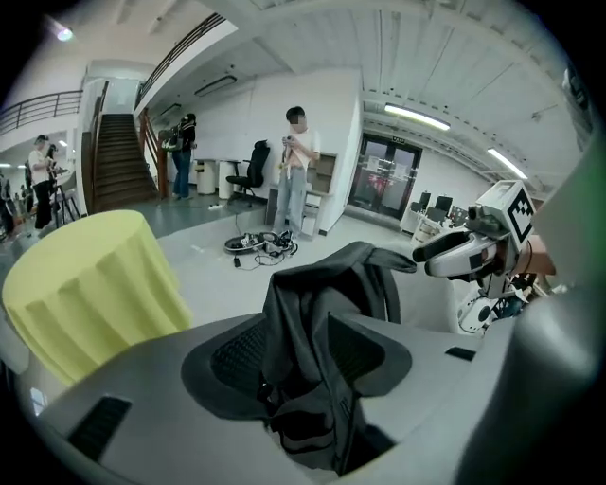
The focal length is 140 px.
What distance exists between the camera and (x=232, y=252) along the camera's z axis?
60.77 inches

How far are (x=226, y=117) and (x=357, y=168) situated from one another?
3.804 metres

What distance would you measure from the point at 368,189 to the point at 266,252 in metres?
3.969

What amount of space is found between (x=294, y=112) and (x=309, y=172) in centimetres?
95.9

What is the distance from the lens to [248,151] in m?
2.448

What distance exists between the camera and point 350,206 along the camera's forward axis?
4.472 meters

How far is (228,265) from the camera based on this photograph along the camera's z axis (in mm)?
1339

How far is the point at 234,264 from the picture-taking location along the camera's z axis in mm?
1367

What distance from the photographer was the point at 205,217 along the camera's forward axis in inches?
62.46

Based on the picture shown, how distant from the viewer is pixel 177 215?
148.9 centimetres

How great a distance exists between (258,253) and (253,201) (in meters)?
1.453

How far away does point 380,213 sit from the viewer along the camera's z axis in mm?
4232

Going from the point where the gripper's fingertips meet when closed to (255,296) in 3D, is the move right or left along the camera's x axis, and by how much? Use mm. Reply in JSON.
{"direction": "left", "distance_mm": 381}

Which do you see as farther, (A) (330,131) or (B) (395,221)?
(B) (395,221)

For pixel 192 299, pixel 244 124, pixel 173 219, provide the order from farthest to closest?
pixel 244 124
pixel 173 219
pixel 192 299

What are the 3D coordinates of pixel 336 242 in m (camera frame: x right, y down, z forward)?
(0.583, 0.009, 2.290)

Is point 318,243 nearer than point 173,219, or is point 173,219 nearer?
point 173,219

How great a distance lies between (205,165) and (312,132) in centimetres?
240.6

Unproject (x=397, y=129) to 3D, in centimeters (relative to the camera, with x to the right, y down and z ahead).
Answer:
(246.6, -290.3, 266.8)

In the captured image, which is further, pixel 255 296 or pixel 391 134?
pixel 391 134

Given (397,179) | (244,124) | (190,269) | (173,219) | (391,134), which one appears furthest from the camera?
(397,179)

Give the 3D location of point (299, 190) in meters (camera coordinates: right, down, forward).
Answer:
(-0.015, -0.634, 1.694)

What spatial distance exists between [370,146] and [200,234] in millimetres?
4837

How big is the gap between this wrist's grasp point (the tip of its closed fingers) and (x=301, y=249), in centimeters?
178.4

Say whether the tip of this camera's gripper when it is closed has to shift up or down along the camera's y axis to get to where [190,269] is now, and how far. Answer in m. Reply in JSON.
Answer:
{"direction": "down", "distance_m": 0.208}

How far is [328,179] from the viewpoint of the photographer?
2016 millimetres

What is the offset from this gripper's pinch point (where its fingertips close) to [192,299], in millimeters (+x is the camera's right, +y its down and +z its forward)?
(-846, 392, 798)
